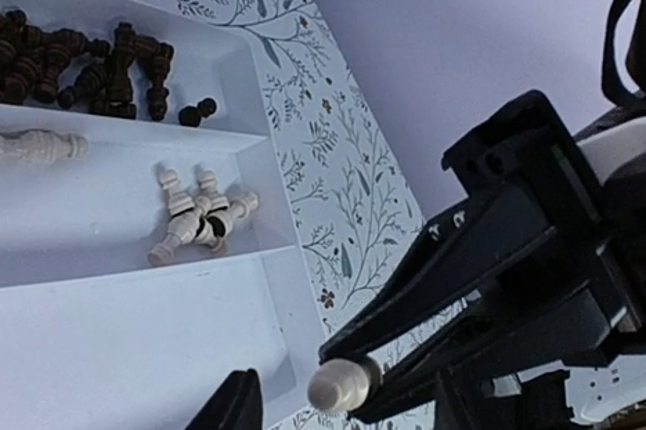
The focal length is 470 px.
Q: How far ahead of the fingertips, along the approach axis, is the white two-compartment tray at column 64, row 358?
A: Approximately 60 millimetres.
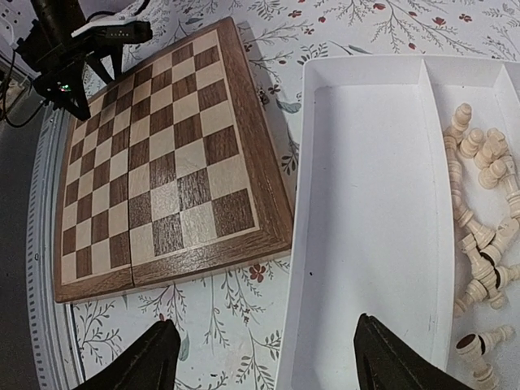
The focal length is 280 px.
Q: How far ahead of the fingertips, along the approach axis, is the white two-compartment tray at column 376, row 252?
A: Approximately 84 millimetres.
